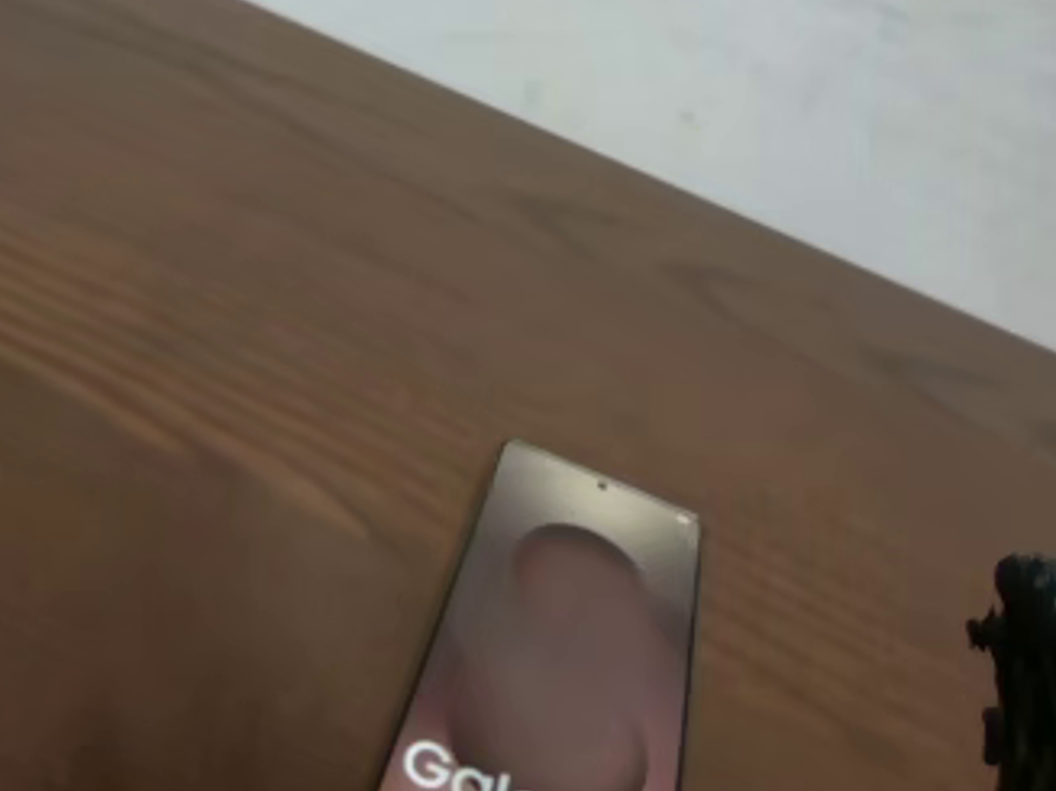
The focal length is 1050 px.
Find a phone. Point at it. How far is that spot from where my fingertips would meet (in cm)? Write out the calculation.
Where the fingertips would meet: pixel (491, 615), depth ≈ 9.5 cm
Phone: pixel (540, 731), depth ≈ 27.9 cm
Ahead = object depth − fingertip depth = 27.9 − 9.5 = 18.4 cm
Right of the fingertips ≈ 1.1 cm
Down from the fingertips ≈ 9.6 cm
Straight-line distance = √(ahead² + right² + down²) = √(18.4² + 1.1² + 9.6²) = 20.8 cm
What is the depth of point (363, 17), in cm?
62.6
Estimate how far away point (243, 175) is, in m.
0.469
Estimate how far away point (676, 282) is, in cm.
52.3
